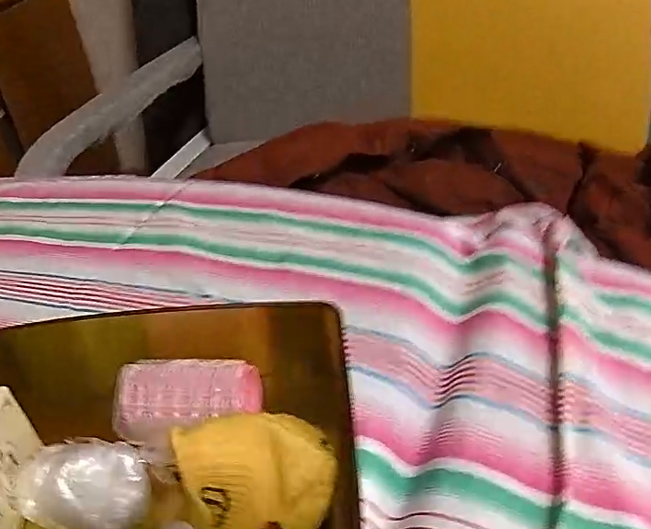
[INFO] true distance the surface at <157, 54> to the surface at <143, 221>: 0.77 meters.
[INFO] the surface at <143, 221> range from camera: 0.45 meters.
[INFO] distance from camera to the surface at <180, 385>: 0.26 meters.
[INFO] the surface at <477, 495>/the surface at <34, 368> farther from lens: The surface at <34, 368>.
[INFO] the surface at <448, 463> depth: 0.26 meters.
